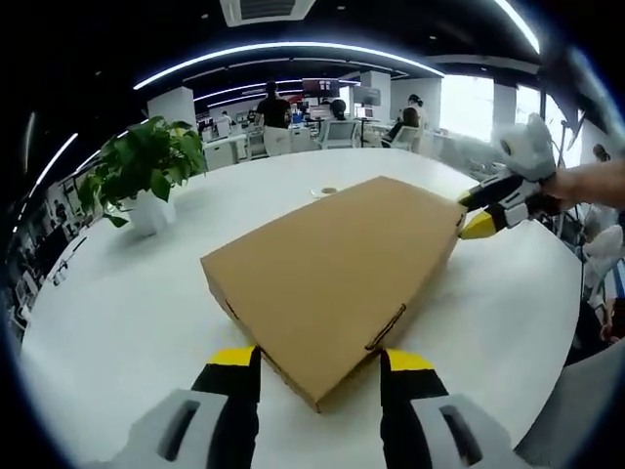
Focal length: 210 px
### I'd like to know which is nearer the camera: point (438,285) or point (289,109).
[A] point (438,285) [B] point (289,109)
[A] point (438,285)

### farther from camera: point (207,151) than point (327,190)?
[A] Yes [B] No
[A] Yes

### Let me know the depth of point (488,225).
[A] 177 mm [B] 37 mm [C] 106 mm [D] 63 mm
[A] 177 mm

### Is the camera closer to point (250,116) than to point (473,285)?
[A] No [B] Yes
[A] No

